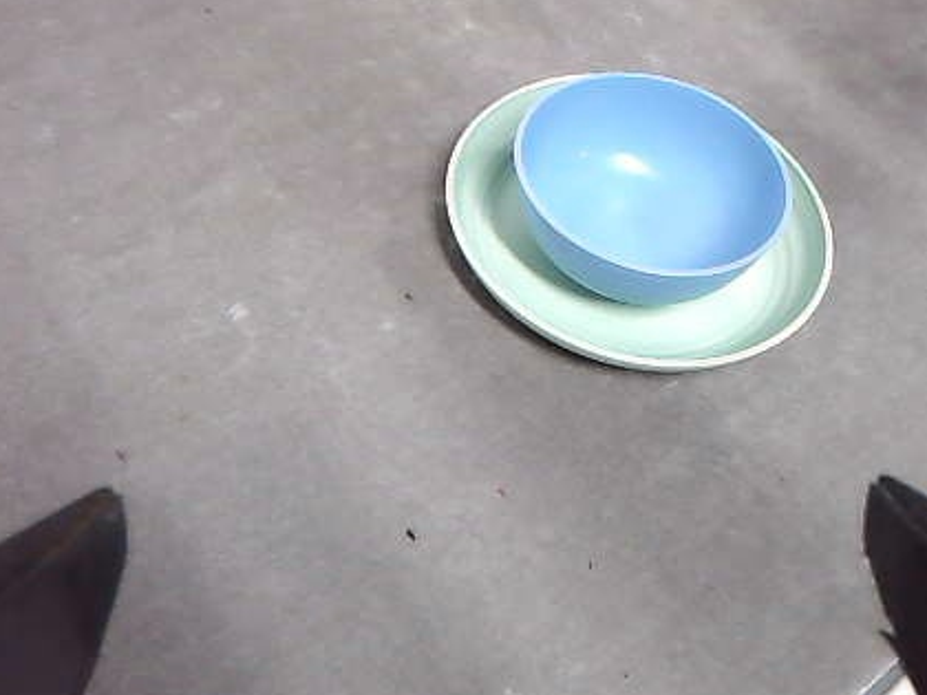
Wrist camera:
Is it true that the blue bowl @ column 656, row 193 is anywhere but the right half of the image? no
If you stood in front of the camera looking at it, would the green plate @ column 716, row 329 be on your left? yes
